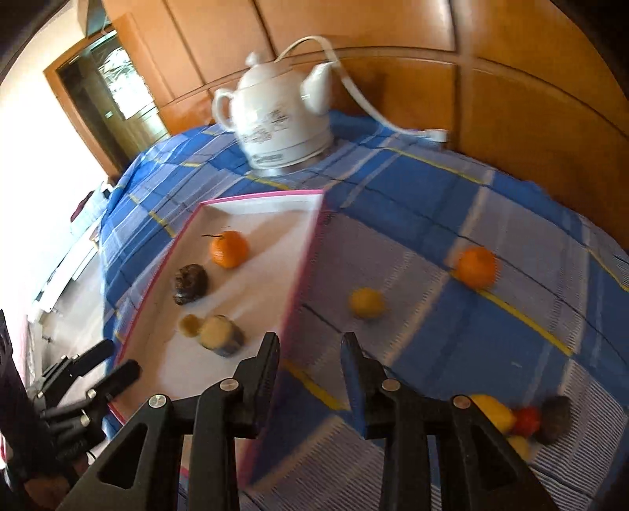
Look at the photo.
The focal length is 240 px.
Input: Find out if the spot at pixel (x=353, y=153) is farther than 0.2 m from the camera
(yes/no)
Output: Yes
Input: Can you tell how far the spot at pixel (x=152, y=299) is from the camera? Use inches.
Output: 9.9 in
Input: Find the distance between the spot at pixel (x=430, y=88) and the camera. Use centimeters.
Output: 25.3 cm
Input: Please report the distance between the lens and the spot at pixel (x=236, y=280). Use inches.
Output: 9.9 in
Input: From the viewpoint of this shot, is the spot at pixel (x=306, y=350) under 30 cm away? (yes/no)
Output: Yes
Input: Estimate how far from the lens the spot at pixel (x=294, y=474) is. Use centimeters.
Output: 13.7 cm
